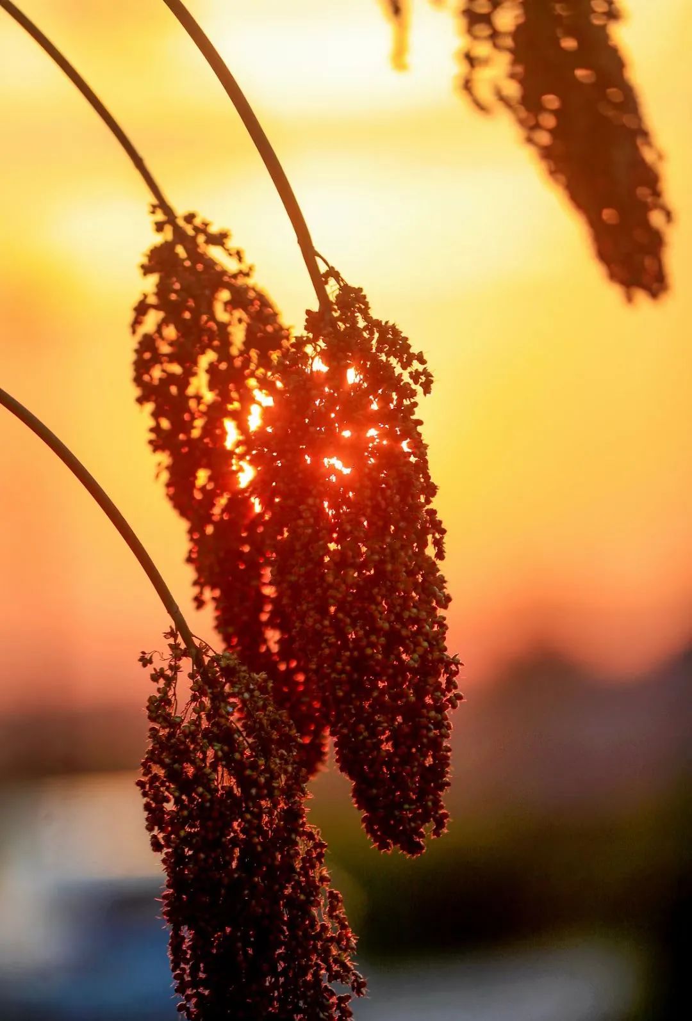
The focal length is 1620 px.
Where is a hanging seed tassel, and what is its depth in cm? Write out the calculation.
Position in the image: (360, 561)
Opposite edges: (327, 274), (405, 851)
Apparent size = √((405 - 327)² + (851 - 274)²) = 582 px
True size ≈ 19.5 cm
Depth = focal length · true size / apparent size = 1620 · 19.5 / 582 = 54.3 cm
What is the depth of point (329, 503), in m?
0.545
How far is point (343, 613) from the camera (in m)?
0.537
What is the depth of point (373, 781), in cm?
53.7
